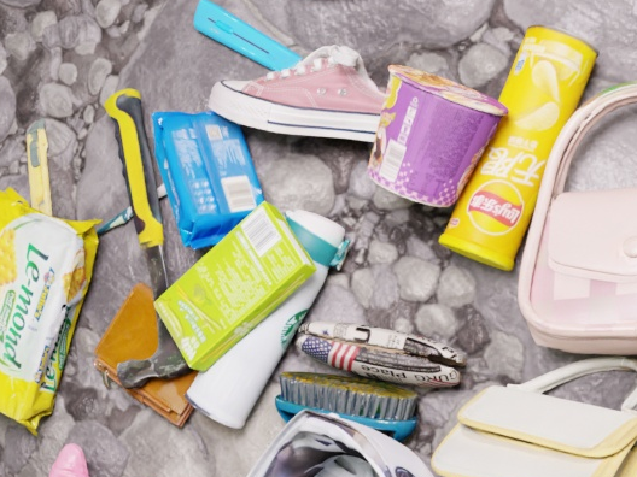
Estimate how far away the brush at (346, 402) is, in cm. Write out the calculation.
Edge pixels: (280, 390), (418, 416)
Real size parallel to the image plane ≈ 13.3 cm
Apparent size = √((418 − 280)² + (416 − 390)²) = 140 px
Focal length ≈ 1110 px
Distance from the camera = focal length × real size / apparent size = 1110 × 13.3 / 140 = 105.5 cm
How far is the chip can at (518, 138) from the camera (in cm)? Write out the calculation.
Edge pixels: (566, 33), (471, 260)
Real size parallel to the image plane ≈ 22.3 cm
Apparent size = √((566 − 471)² + (260 − 33)²) = 246 px
Distance from the camera = focal length × real size / apparent size = 1110 × 22.3 / 246 = 100.6 cm
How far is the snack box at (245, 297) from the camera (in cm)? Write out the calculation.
Edge pixels: (174, 343), (294, 234)
Real size parallel to the image plane ≈ 15.6 cm
Apparent size = √((294 − 174)² + (343 − 234)²) = 162 px
Distance from the camera = focal length × real size / apparent size = 1110 × 15.6 / 162 = 106.9 cm
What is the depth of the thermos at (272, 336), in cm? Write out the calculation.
Edge pixels: (324, 217), (213, 421)
Real size parallel to the image plane ≈ 23.0 cm
Apparent size = √((324 − 213)² + (421 − 217)²) = 232 px
Distance from the camera = focal length × real size / apparent size = 1110 × 23.0 / 232 = 110.0 cm
